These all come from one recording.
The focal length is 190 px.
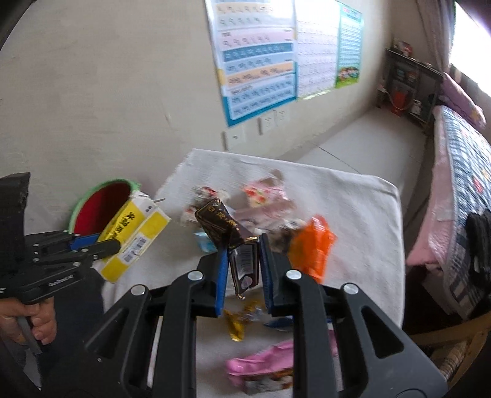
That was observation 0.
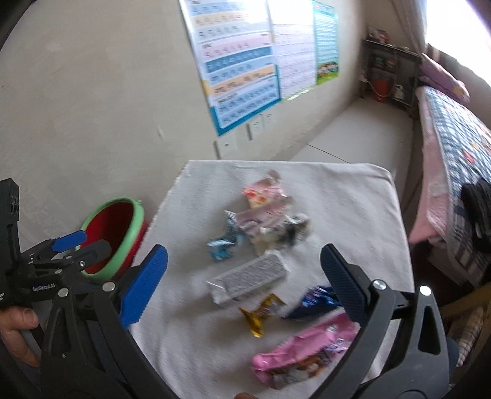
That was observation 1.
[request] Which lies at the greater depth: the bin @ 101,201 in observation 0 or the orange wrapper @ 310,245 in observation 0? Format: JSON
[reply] {"result": "bin"}
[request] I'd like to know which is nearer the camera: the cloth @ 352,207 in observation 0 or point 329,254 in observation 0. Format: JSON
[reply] {"result": "point 329,254 in observation 0"}
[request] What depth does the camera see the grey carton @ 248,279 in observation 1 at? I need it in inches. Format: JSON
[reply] {"result_in": 9.3}
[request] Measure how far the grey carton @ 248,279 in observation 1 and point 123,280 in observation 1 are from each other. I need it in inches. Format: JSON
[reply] {"result_in": 7.6}
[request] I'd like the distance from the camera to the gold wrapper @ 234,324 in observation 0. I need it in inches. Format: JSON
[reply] {"result_in": 7.8}
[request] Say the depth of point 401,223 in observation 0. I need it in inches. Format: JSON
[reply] {"result_in": 11.7}
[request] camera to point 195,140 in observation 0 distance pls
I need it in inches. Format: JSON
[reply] {"result_in": 24.4}
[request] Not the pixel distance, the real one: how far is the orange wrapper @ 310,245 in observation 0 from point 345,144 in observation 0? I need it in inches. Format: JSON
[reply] {"result_in": 47.8}
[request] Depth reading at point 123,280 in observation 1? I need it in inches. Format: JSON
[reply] {"result_in": 2.7}
